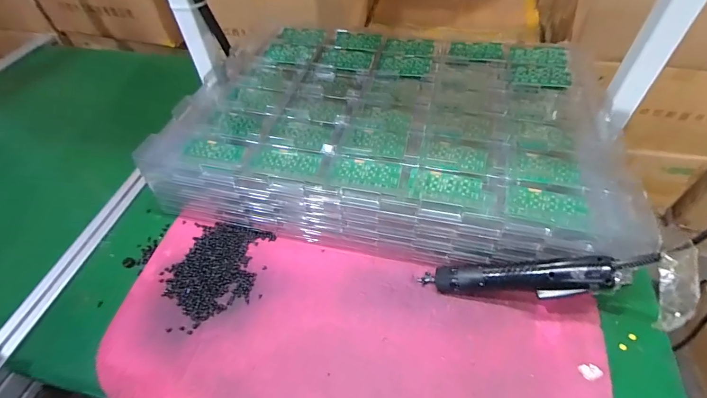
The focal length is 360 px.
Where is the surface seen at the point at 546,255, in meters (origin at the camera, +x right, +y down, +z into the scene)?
(0.234, 0.069, 0.440)

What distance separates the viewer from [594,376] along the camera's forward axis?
0.41 meters

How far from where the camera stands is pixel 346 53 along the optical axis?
26.98 inches

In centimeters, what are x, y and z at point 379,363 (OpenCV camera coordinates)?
(3.2, 19.8, 43.7)

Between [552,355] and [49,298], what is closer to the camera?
[552,355]

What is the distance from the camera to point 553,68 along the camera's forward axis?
0.62 meters

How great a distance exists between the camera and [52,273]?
0.56m

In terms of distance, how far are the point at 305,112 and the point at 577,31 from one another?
2.700ft

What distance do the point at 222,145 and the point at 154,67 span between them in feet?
2.78

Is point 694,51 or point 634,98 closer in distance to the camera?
point 634,98

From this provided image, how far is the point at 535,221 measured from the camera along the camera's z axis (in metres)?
0.43

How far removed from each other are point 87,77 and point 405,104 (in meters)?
0.94

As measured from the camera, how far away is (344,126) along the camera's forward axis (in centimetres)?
56.6

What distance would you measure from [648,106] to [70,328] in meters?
1.41

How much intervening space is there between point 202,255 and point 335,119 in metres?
0.29

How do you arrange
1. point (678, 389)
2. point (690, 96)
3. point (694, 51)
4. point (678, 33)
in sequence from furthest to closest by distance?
point (690, 96), point (694, 51), point (678, 33), point (678, 389)

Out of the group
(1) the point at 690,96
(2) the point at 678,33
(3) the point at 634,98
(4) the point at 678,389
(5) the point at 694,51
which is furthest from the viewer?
(1) the point at 690,96

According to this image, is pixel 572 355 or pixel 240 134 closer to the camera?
pixel 572 355

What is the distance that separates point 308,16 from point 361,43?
0.38 meters

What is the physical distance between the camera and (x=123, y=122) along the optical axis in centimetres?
118.2

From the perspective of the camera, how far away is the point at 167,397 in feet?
1.38

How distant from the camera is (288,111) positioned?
1.968 feet

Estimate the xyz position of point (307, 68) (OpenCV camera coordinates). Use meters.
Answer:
(-0.087, -0.245, 0.680)
